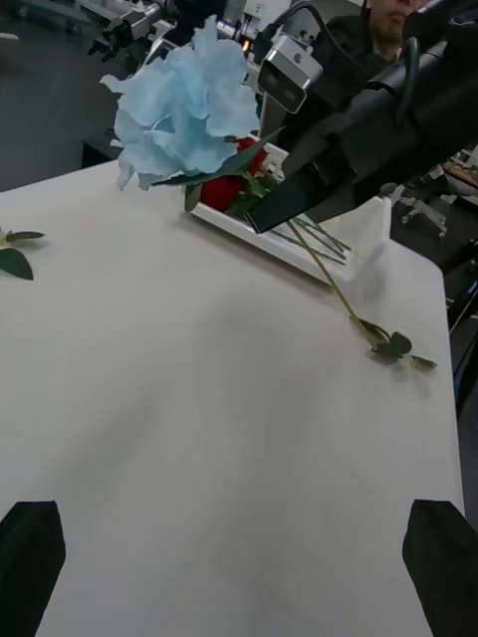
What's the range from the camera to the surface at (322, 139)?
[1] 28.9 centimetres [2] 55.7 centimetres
1
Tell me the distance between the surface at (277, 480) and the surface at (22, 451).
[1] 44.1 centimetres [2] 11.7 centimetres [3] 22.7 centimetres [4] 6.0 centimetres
3
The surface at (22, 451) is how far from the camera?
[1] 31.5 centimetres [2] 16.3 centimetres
1
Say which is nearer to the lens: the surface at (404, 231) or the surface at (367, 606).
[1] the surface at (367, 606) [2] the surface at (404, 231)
1
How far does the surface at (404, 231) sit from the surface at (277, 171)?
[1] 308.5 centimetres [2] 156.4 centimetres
1
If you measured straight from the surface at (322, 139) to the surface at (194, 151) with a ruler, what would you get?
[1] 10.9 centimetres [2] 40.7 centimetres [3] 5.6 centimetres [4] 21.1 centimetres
1
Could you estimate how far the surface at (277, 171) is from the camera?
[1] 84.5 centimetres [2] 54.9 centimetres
1
